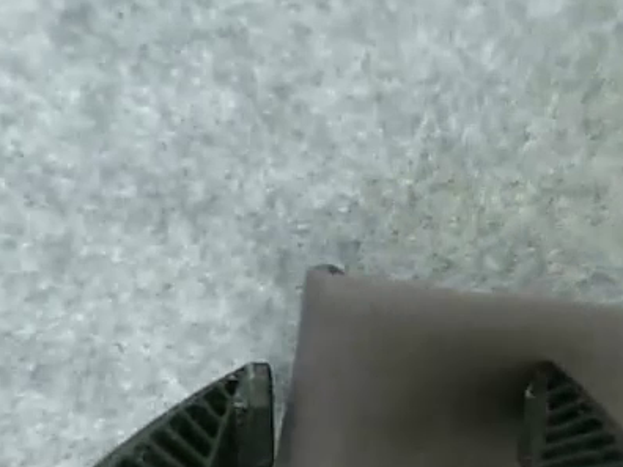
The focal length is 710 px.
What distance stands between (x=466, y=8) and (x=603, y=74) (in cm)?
2.7

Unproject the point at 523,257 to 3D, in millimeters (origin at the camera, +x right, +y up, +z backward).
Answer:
(38, -4, -130)

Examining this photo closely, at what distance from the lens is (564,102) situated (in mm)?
125

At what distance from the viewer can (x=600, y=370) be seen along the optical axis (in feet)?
0.424

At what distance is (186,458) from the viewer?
0.103 m

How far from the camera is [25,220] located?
0.391ft

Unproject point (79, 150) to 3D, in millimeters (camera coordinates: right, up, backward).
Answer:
(-38, 14, -118)

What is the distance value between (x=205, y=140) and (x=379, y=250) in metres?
0.036

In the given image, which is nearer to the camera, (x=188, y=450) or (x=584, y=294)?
(x=188, y=450)

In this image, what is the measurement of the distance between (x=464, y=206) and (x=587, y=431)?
4.2cm

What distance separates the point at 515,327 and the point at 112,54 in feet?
0.269

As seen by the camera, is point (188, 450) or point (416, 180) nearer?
point (188, 450)

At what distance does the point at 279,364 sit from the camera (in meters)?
0.127

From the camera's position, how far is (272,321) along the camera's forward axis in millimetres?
127

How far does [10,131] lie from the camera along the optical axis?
0.116 metres

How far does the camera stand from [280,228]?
0.407 feet
